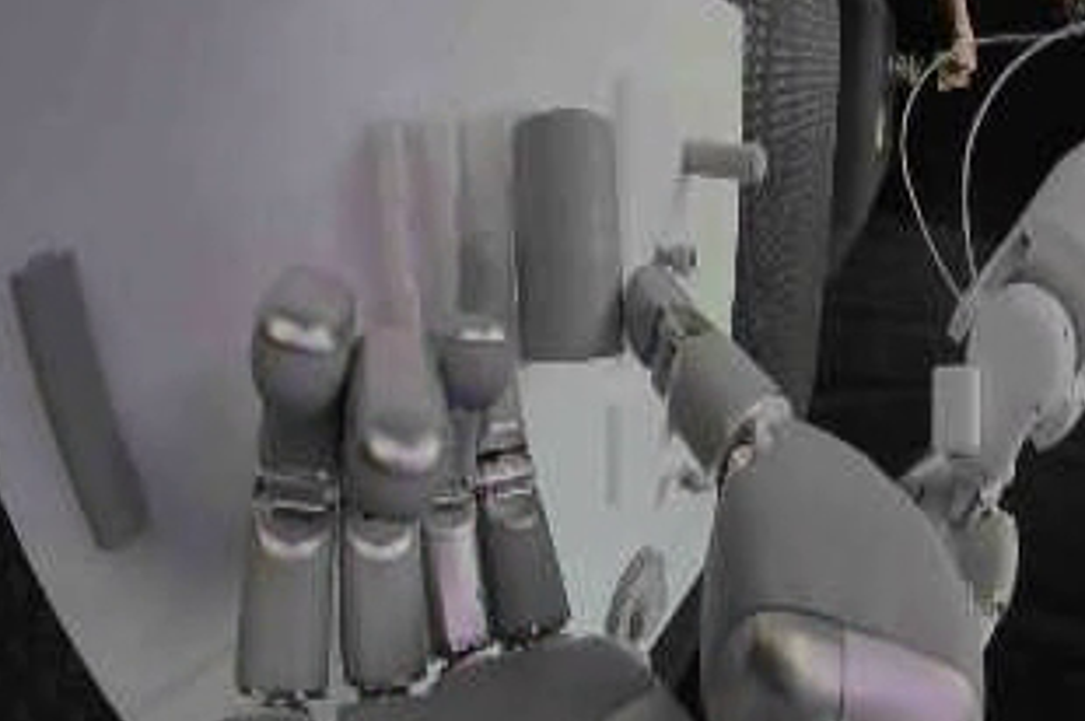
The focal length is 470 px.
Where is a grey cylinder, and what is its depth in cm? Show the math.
Position in the image: (565, 232)
Endpoints: (514, 238), (619, 233)
Size in pixels = √((619 - 514)² + (238 - 233)²) = 105 px
Real size ≈ 3.2 cm
Depth = focal length · real size / size in pixels = 470 · 3.2 / 105 = 14.3 cm
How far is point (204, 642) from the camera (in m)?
0.10
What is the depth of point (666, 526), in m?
0.31
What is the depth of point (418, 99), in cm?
12.2
